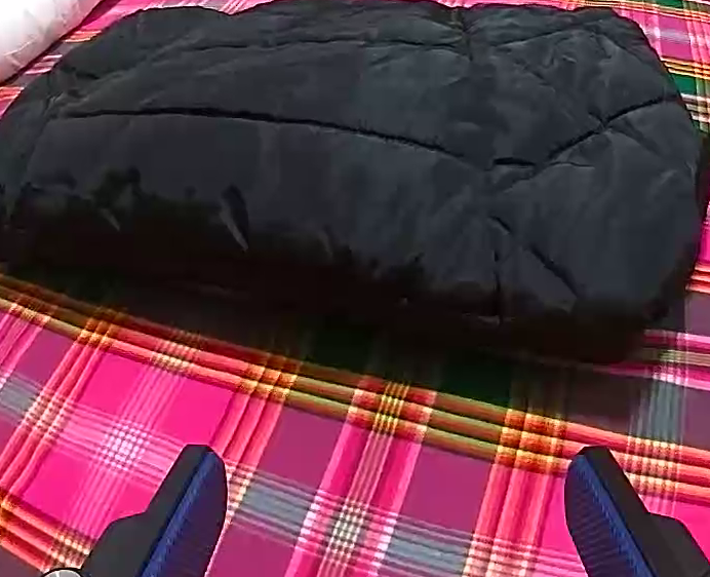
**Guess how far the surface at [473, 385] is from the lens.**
The camera is 32.5 cm from the surface at [473, 385].

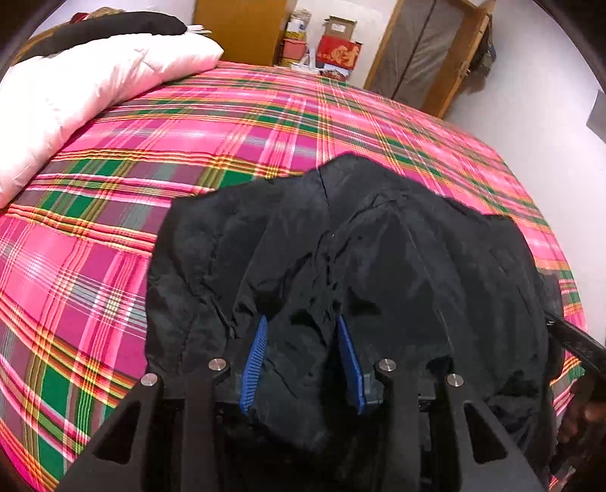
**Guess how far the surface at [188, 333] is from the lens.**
The camera is 10.1 cm from the surface at [188, 333].

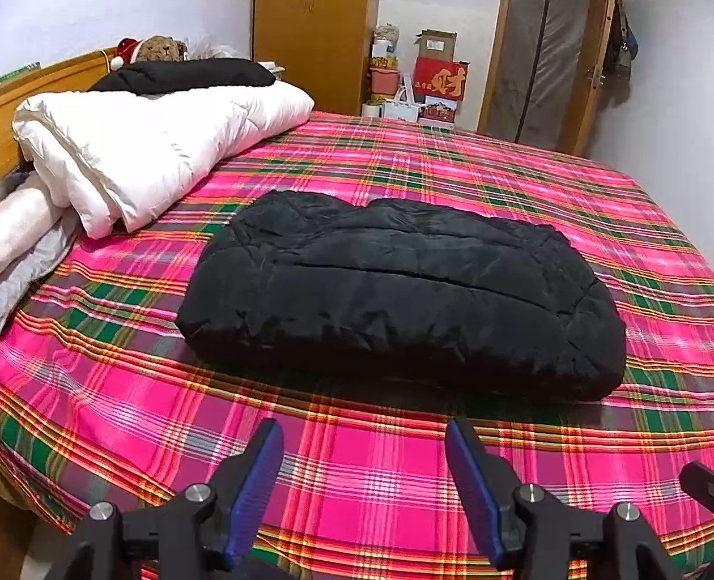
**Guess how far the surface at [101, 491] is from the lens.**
The camera is 21.9 cm from the surface at [101, 491].

